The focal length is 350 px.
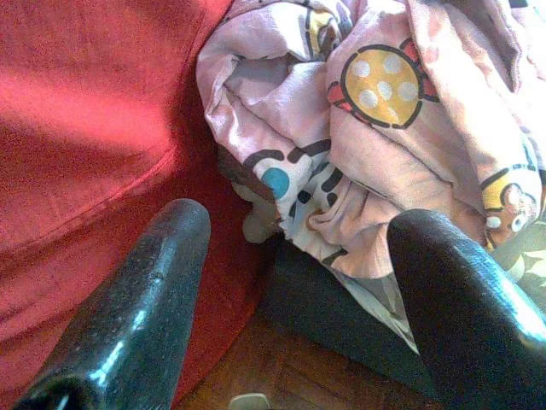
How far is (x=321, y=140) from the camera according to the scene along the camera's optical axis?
29.5cm

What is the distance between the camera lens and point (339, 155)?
27.6cm

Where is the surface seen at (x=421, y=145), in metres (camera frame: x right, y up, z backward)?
(0.115, 0.045, -0.265)

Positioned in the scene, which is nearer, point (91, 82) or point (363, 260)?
point (91, 82)

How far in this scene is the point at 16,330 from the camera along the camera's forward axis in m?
0.222

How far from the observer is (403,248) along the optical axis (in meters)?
0.093

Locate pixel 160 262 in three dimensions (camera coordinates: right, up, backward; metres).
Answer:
(-0.023, -0.012, -0.069)

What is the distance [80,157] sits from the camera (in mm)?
183

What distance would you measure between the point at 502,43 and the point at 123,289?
0.327 metres

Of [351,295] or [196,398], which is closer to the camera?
[351,295]

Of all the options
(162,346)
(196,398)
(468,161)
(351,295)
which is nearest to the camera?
(162,346)

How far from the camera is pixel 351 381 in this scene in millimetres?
580

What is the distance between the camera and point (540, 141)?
0.255 m

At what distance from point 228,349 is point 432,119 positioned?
478 mm

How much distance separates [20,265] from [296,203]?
0.235 meters

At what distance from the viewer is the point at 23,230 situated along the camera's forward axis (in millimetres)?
178

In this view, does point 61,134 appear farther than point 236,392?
No

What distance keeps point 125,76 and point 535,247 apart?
35.2 cm

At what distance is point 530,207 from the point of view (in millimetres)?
242

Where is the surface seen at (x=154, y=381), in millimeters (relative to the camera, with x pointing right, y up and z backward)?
(-22, -32, -62)

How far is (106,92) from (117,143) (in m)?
0.032

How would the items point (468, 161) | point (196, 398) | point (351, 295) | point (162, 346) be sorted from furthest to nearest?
point (196, 398), point (351, 295), point (468, 161), point (162, 346)

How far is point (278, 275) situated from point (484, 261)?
0.425m
